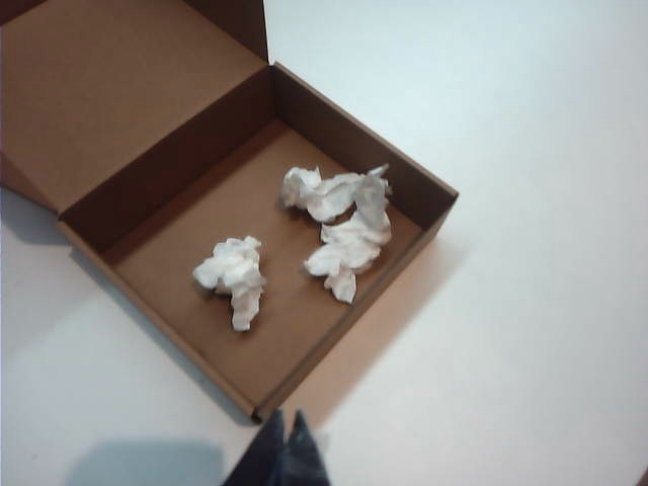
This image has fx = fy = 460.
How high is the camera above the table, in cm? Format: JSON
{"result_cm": 33.6}
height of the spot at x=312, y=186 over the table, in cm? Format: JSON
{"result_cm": 3.1}
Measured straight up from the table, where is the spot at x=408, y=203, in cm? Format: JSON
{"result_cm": 1.9}
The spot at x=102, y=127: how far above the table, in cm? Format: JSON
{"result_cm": 6.1}
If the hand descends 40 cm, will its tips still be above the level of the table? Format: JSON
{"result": false}
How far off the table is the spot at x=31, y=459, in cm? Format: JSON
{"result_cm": 0.0}
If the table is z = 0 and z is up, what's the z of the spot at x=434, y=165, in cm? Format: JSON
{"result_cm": 0.0}
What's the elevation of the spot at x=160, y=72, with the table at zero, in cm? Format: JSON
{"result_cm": 6.1}
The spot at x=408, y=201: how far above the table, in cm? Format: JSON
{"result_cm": 2.1}
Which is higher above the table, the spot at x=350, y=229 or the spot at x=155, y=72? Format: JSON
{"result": "spot at x=155, y=72"}
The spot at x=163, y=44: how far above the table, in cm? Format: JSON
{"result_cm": 6.1}
